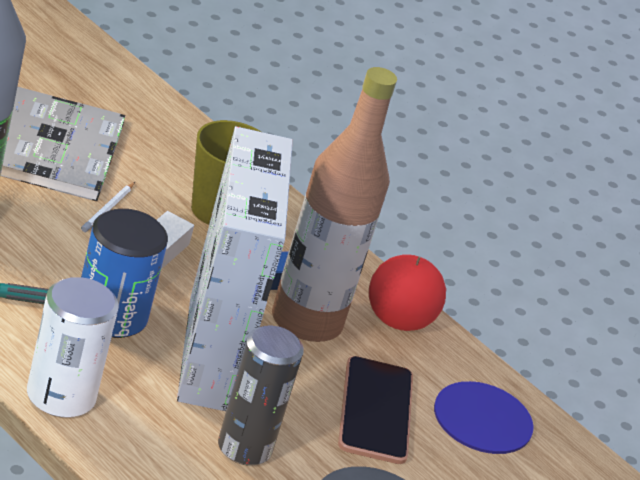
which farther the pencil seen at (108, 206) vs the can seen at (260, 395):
the pencil
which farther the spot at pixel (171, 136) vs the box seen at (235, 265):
the spot at pixel (171, 136)
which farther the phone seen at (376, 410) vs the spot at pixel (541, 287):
the spot at pixel (541, 287)
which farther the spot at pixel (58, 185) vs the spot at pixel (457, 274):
the spot at pixel (457, 274)
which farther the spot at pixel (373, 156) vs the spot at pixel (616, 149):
the spot at pixel (616, 149)
